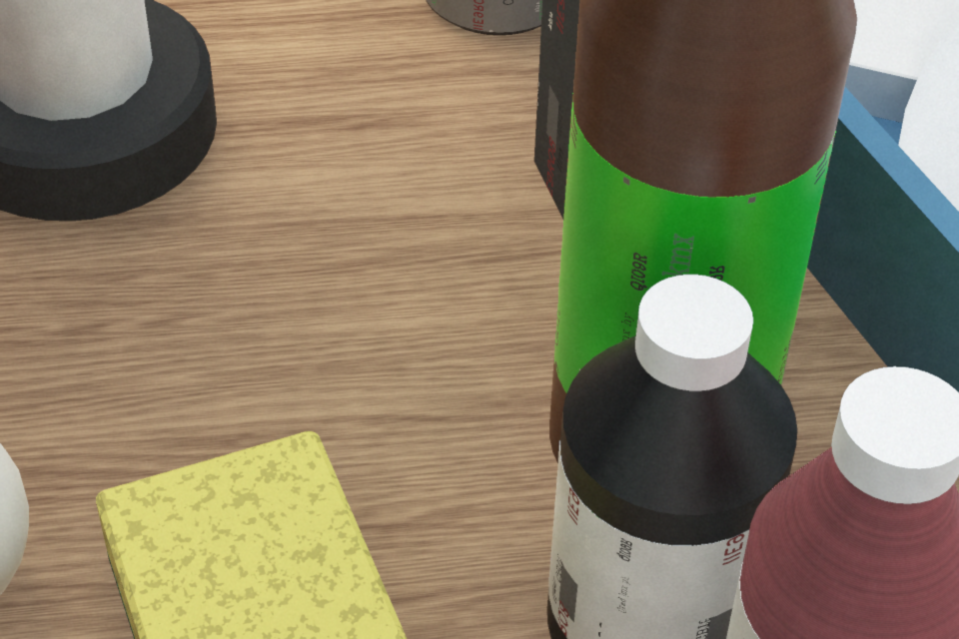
**Question:** I'd like the distance from the camera to the bottle seen at (665, 470).
A. 20 inches B. 39 inches C. 77 inches
**Answer:** A

**Question:** How far is the spot at pixel (589, 619) from me, looking through this camera?
A. 22 inches B. 33 inches C. 51 inches
**Answer:** A

**Question:** Find the depth of the spot at pixel (668, 328).
A. 37 inches B. 10 inches C. 19 inches D. 71 inches
**Answer:** C

**Question:** Identify whichever of the spot at pixel (24, 177) and the spot at pixel (628, 163) lies farther from the camera.
A. the spot at pixel (24, 177) B. the spot at pixel (628, 163)
**Answer:** A

**Question:** How long would a straight line from the spot at pixel (422, 456) to the bottle seen at (665, 470) be?
A. 6 inches B. 11 inches
**Answer:** A

